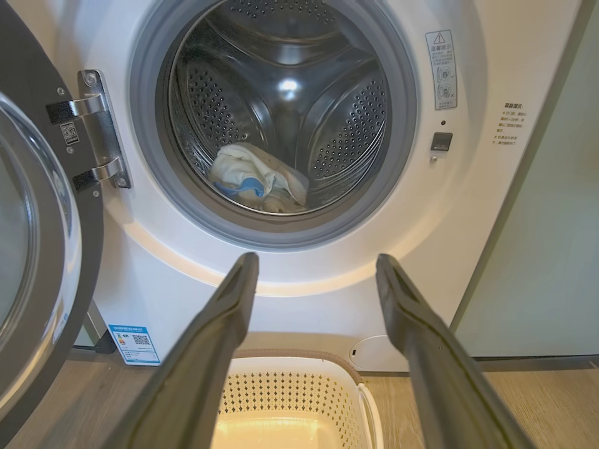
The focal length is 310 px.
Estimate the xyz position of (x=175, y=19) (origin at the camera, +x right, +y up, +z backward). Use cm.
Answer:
(-12.4, 20.4, -29.8)

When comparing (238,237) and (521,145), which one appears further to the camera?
(238,237)

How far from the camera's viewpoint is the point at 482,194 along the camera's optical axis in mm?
372

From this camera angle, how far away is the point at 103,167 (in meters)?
0.360

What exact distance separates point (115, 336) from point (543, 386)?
2.764 ft

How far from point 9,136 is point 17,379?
0.577 feet

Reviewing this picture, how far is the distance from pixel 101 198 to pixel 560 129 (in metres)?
0.537

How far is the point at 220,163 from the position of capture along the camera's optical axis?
52.6 cm

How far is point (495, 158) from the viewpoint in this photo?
0.345 meters

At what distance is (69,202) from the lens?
240 millimetres

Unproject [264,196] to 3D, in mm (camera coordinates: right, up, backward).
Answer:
(-59, 47, -528)

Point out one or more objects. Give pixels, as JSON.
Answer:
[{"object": "steel drum", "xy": [287, 75]}]

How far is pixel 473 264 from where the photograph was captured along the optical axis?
43.5 cm

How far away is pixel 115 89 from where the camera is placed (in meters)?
0.338

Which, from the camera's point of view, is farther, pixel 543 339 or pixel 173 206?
pixel 543 339

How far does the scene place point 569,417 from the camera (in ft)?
1.765

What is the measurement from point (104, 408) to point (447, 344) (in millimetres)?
712

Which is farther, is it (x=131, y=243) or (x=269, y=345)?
(x=269, y=345)
